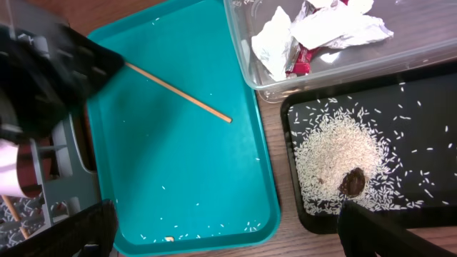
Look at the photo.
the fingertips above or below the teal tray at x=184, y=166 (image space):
Below.
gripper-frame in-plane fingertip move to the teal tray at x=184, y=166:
Left by 7 cm; down by 15 cm.
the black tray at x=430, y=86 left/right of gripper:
Right.
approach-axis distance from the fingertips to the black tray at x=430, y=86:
23 cm.
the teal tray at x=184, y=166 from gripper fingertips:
30 cm.
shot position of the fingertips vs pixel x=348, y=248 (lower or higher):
Higher.
